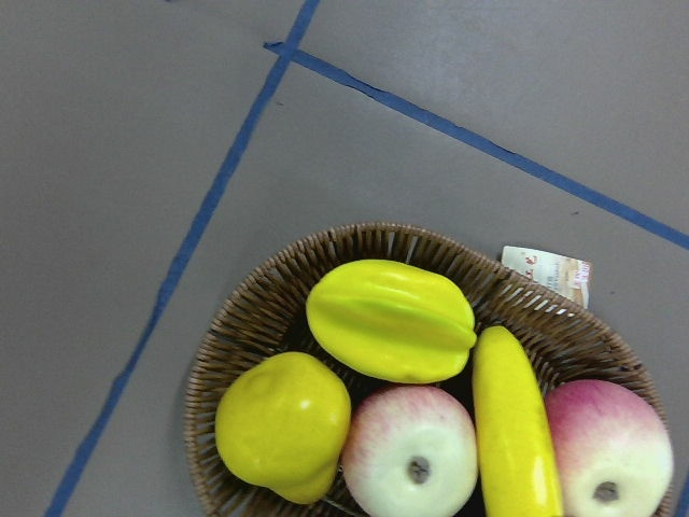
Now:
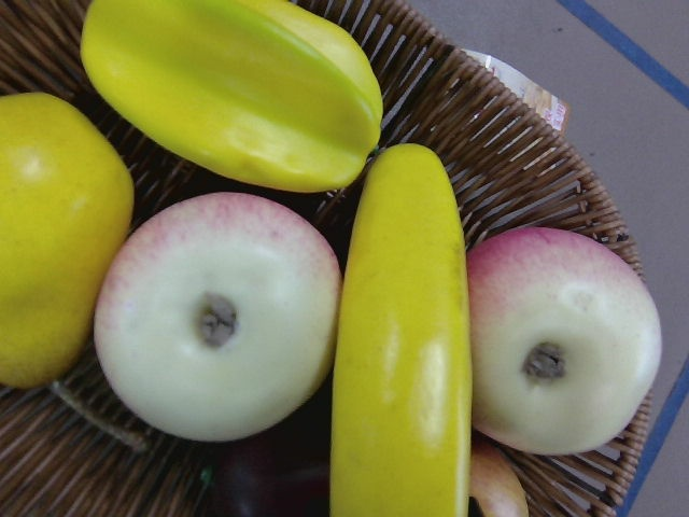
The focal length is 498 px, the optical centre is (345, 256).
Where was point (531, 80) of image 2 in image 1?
[562, 255]
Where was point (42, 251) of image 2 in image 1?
[328, 445]
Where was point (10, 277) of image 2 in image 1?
[315, 460]
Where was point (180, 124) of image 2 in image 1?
[377, 361]
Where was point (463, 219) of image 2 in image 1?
[531, 356]
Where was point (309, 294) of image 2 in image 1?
[462, 448]
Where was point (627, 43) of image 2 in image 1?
[625, 212]
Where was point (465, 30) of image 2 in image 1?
[513, 230]
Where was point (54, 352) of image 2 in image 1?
[324, 487]
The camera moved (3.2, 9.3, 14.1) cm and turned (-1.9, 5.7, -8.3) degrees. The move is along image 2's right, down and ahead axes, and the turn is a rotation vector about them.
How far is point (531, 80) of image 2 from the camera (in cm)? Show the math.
In image 1: (562, 255)
Lens distortion: small
With the camera's turn undone = (562, 255) rotated by (1.9, -5.7, 8.3) degrees = (505, 266)
Shift in y = 266 − 80 = 186 px
Pixels from centre = 266 − 256 = 10 px
Depth = (focal length × move down − pixels from centre × move ahead) / shift = (498 × 9.3 − 10 × 14.1) / 186 = (4631.4 − 141) / 186 = 4490.4 / 186 = 24.1 cm
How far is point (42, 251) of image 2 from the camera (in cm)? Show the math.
In image 1: (328, 445)
Lens distortion: small
With the camera's turn undone = (328, 445) rotated by (1.9, -5.7, 8.3) degrees = (253, 420)
Shift in x = 253 − 42 = 211 px
Pixels from centre = 253 − 345 = -92 px
Depth = (focal length × move right − pixels from centre × move ahead) / shift = (498 × 3.2 − (-92) × 14.1) / 211 = (1593.6 − (-1297.2)) / 211 = 2890.8 / 211 = 13.7 cm
